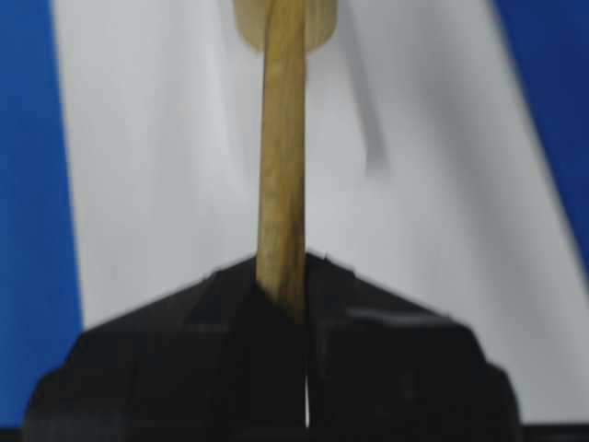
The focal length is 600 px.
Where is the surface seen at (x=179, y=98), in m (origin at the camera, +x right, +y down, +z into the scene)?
(-0.060, -0.071, 0.322)

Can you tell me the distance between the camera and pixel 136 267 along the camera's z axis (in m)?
0.292

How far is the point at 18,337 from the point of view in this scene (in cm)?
28.1

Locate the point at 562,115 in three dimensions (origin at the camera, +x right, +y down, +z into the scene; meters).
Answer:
(0.144, -0.060, 0.316)

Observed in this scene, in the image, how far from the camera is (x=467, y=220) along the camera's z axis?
0.298m

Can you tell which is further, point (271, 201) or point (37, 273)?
point (37, 273)

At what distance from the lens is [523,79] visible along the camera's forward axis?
0.326 metres

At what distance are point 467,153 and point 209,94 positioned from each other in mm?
140

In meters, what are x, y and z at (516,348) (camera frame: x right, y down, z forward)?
(0.104, 0.054, 0.275)

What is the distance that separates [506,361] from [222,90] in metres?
0.198

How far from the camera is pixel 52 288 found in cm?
29.0

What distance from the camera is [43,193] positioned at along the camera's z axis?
0.307 metres

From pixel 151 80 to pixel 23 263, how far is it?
11.7 centimetres

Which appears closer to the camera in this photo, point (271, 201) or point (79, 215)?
point (271, 201)

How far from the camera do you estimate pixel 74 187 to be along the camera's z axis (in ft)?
1.010

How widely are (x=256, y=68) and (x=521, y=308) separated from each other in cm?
17.6

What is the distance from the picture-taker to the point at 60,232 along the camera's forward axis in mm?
300

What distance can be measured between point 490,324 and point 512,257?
3.6 centimetres

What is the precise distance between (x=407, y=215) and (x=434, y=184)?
23mm

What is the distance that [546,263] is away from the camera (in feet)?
0.950

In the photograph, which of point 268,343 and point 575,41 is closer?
point 268,343
